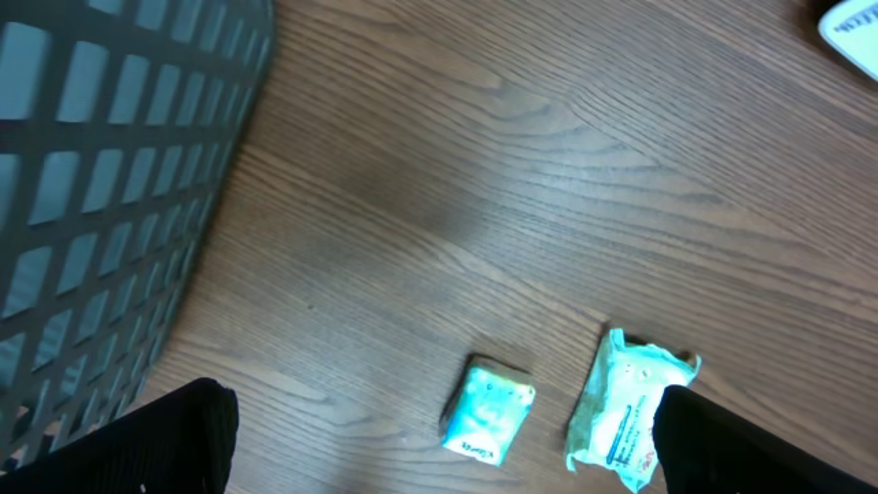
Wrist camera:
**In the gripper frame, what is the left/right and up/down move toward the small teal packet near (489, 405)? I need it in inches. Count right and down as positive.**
+1.4, +7.2

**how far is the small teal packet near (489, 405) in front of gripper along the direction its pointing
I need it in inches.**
7.1

